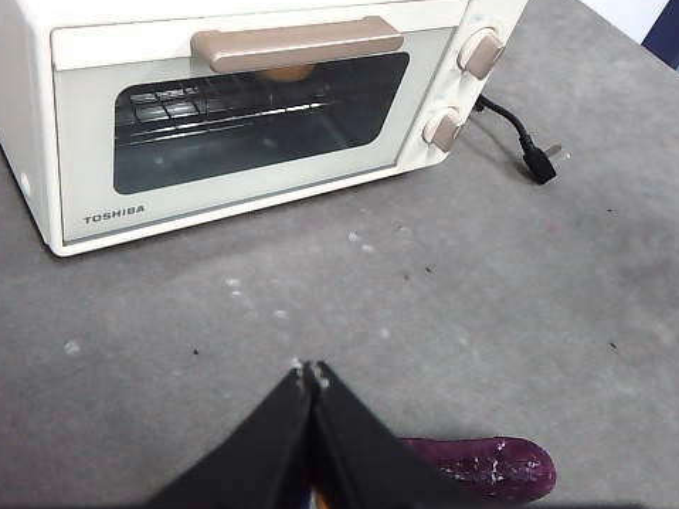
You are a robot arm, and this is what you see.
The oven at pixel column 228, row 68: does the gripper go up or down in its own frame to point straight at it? Move up.
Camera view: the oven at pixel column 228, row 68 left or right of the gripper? Easy: left.
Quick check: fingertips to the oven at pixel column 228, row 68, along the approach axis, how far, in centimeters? It's 26.0 centimeters.
